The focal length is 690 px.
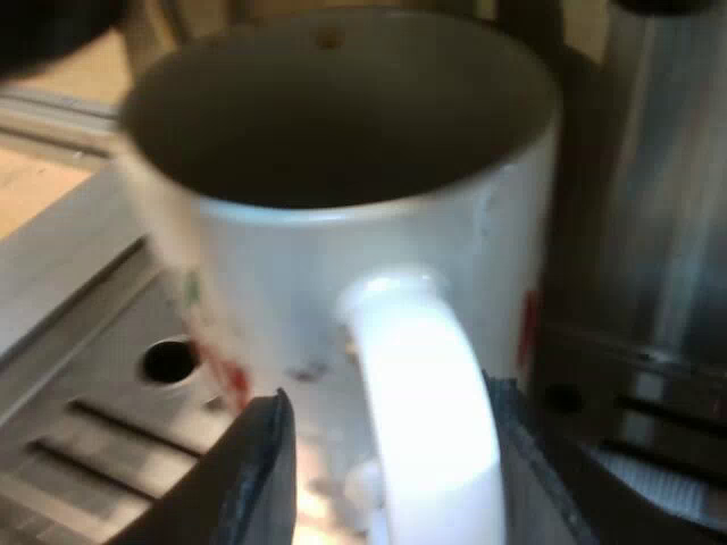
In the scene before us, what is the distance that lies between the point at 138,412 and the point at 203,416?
21 mm

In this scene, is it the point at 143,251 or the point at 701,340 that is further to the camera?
the point at 143,251

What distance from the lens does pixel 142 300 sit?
0.820 ft

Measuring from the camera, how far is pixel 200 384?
0.22m

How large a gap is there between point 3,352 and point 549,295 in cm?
18.0

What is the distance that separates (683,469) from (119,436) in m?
0.16

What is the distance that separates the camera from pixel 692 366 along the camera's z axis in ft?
0.67

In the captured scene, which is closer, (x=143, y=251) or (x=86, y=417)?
(x=86, y=417)

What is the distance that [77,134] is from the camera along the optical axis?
383mm

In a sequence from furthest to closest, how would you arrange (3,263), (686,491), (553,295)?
(3,263), (553,295), (686,491)

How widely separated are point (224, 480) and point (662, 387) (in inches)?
5.63

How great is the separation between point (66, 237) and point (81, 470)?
0.12 meters

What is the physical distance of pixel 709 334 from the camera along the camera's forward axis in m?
0.20

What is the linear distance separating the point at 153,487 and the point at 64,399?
49mm

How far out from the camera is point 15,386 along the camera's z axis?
0.22 meters

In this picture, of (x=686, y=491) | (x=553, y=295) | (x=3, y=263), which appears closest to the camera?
(x=686, y=491)

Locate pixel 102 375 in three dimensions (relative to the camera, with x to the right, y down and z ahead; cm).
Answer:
(-8.6, 2.9, 22.3)

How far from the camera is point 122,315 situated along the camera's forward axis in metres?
0.24

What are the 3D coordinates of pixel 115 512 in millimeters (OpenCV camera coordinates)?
(-68, 60, 185)

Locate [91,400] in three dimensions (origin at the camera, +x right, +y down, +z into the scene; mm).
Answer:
(-87, 36, 216)

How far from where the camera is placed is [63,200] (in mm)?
305

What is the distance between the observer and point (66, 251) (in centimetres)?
27.6

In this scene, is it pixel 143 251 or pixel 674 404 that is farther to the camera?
pixel 143 251
